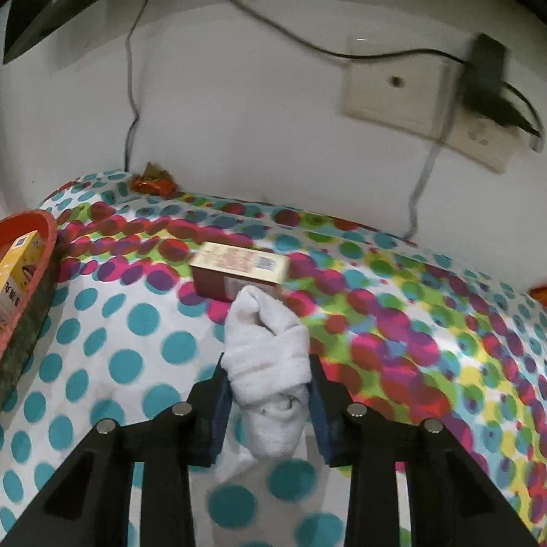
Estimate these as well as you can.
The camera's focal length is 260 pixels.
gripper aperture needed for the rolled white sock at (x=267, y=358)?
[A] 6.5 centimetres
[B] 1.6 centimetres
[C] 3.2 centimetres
[C]
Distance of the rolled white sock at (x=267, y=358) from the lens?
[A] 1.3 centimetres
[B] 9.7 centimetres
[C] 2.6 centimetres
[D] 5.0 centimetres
[B]
